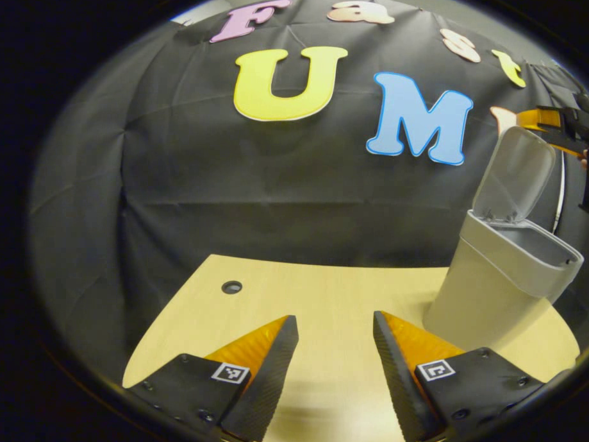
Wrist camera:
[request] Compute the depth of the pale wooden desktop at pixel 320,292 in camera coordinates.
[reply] 42.8 cm, roughly.
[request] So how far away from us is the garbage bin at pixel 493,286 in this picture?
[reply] Somewhere near 15.6 cm.
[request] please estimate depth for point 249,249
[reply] I'd say 60.7 cm.
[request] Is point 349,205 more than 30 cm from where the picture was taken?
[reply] yes
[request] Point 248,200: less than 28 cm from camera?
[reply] no
